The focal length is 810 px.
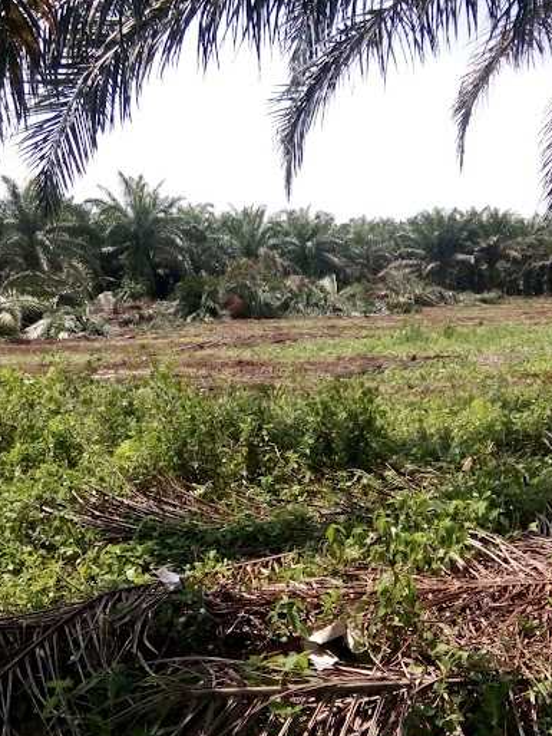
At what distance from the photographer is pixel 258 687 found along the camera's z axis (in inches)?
84.7

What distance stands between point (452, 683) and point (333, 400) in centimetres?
342

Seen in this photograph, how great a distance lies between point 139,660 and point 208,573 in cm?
74

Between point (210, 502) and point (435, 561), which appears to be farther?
point (210, 502)

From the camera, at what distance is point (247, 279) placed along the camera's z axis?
78.4ft

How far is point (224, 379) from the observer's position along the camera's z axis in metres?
9.93

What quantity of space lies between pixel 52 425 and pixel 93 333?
13.5m

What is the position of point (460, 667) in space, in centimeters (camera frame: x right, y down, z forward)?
(50, 82, 217)

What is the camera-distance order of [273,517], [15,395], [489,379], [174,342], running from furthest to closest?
[174,342]
[489,379]
[15,395]
[273,517]

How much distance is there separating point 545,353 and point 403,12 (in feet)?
20.9

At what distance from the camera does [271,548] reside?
11.5 ft

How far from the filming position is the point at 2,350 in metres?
15.4

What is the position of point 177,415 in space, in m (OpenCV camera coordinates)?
(-0.67, 0.32, 5.41)

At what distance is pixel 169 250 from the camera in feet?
93.5

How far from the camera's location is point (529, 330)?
15469 mm

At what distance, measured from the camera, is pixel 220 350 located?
14.1 meters

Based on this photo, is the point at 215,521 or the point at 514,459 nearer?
the point at 215,521

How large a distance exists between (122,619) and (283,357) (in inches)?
389

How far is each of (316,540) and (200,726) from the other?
4.72 ft

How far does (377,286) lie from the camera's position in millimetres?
29319

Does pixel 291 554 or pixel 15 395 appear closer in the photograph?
pixel 291 554

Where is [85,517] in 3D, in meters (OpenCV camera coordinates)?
(-1.00, 0.78, 4.15)

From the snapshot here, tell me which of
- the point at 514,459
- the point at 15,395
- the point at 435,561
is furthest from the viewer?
the point at 15,395
